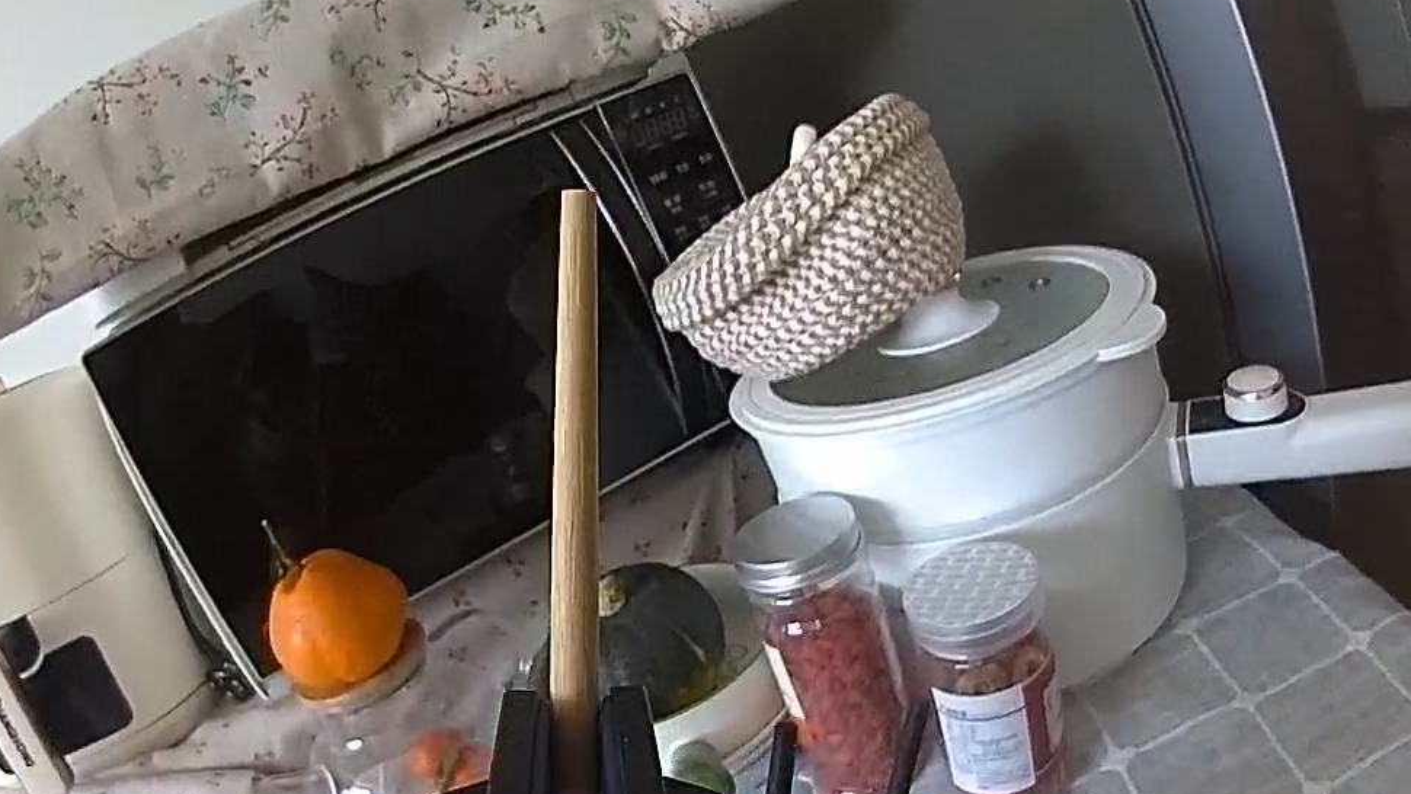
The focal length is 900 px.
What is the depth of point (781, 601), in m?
0.369
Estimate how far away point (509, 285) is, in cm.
56.2
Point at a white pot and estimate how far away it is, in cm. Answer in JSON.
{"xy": [1013, 406], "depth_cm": 33.4}
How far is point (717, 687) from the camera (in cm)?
41.8
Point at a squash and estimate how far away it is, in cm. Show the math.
Position in the image: (335, 610)
Edges: (335, 696), (337, 550)
Span in the image = √((337 − 335)² + (696 − 550)²) = 146 px
Physical span ≈ 7.8 cm
Depth = focal length × physical span / span in the image = 900 × 7.8 / 146 = 48.1 cm
